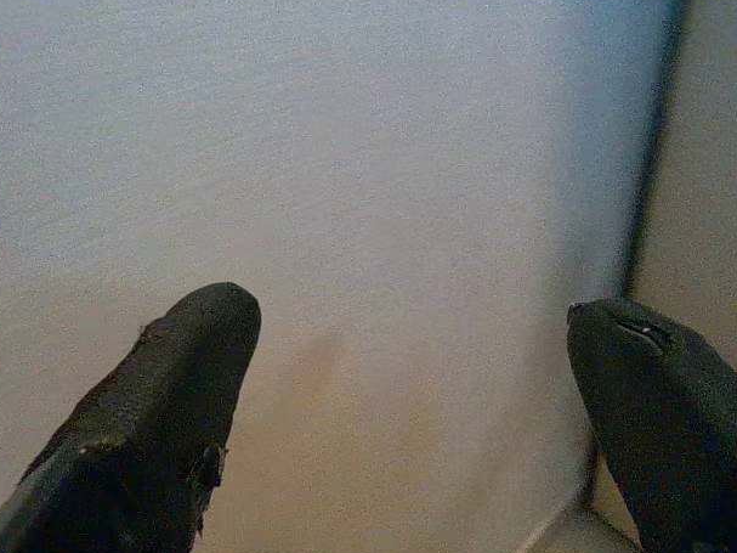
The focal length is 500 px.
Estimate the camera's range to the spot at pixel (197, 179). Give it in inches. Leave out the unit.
6.7

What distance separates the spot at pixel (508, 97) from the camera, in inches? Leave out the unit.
9.7

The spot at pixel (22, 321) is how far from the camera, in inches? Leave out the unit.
6.0

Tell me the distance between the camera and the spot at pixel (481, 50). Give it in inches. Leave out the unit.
8.7

